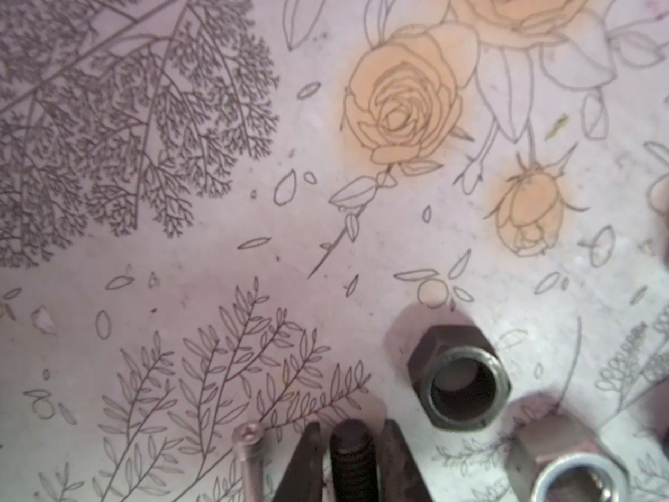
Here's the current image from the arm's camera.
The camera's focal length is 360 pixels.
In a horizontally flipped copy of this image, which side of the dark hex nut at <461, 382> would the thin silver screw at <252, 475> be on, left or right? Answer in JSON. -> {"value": "right"}
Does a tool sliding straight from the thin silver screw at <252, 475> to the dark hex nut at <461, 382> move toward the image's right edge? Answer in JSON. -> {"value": "yes"}
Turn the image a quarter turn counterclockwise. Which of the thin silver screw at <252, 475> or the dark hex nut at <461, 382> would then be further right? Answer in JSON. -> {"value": "the thin silver screw"}
